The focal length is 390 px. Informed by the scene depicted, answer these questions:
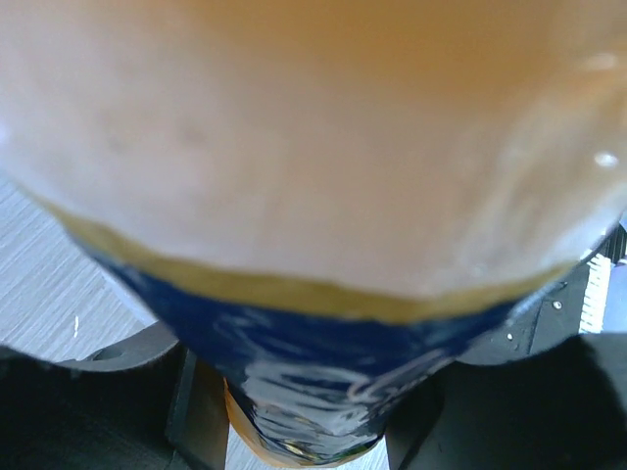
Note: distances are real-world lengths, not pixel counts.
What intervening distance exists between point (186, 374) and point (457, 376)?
0.057 metres

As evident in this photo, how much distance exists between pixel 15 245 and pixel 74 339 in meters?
0.147

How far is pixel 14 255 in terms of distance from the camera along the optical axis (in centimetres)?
43.6

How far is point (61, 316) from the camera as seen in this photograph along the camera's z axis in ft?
1.326

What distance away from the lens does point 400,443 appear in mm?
95

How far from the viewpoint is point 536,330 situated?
1.398 ft

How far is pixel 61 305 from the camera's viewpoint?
410 millimetres

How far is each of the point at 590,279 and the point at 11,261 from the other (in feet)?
2.237

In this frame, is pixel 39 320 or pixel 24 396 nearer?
pixel 24 396

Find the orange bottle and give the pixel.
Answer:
[313,196]

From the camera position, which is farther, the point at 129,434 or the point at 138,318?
the point at 138,318

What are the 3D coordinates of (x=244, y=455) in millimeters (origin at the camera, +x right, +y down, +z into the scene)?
(-64, 201, 350)

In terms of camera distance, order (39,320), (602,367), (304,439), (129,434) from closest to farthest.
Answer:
(602,367) < (129,434) < (304,439) < (39,320)

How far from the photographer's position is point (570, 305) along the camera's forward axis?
0.445 meters

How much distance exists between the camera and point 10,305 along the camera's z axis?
1.333 feet

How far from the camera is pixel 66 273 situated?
0.428m

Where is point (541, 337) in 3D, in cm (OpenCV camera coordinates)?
(25.1, 11.1, 42.2)

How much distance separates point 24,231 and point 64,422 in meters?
0.511
